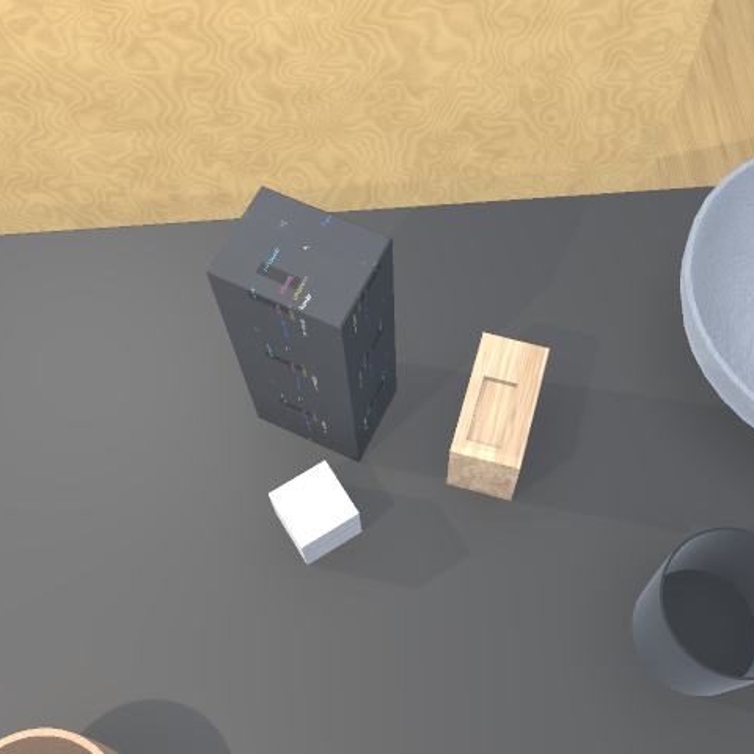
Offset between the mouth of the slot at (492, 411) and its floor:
0.4 cm
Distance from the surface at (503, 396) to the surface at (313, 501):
10.7 cm
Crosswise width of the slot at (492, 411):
1.7 cm
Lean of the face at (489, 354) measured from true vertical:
90 degrees
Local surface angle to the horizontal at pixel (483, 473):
90 degrees
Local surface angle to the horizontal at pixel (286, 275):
0 degrees
